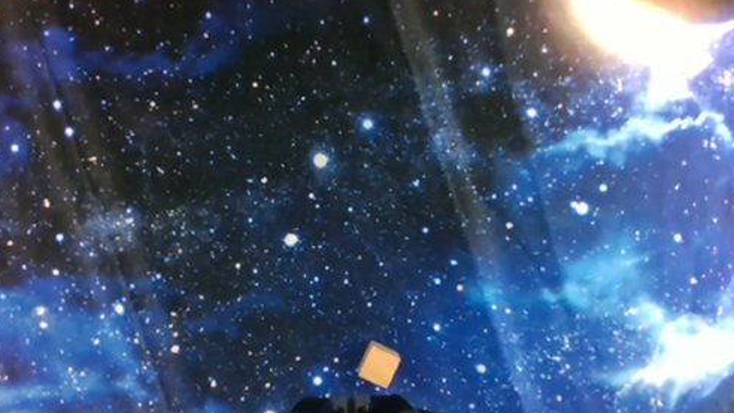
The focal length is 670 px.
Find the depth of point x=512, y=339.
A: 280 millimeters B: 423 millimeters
B

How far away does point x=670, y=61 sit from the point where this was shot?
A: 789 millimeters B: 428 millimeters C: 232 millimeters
B

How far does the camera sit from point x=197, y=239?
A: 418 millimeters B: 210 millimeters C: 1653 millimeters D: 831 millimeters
A

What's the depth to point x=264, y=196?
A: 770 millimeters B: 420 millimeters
B

